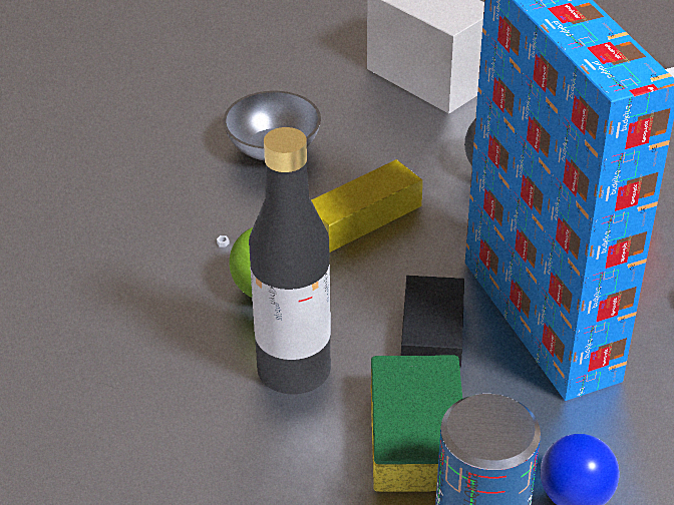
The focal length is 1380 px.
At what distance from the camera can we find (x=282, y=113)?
135.7 centimetres

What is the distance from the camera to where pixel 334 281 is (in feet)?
3.932

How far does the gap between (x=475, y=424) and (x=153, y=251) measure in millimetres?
419

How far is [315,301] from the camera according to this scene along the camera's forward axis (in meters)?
1.041

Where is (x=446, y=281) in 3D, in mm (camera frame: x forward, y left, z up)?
(1163, -93, -24)

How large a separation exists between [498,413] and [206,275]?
0.370 metres

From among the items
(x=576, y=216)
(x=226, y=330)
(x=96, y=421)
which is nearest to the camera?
(x=576, y=216)

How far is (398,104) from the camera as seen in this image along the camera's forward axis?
1392 millimetres

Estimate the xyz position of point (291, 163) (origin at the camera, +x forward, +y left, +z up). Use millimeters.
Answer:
(964, 32, 62)

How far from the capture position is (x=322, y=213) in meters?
1.215

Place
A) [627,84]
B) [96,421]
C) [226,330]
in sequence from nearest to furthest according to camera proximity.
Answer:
[627,84], [96,421], [226,330]

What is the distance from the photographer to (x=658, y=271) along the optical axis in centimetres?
120.5

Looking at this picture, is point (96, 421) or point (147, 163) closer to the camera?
point (96, 421)

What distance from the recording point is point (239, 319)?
3.820ft

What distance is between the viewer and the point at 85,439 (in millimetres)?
1067

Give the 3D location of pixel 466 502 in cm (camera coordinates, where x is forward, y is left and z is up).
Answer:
(92.1, -8.7, -16.7)

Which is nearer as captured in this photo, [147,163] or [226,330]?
[226,330]

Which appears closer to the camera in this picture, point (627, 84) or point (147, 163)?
point (627, 84)

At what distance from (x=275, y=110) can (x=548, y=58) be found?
0.445 metres

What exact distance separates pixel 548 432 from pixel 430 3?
19.22 inches

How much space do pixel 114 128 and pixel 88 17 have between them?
210 mm

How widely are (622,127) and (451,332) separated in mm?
267

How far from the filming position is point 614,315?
1046 mm
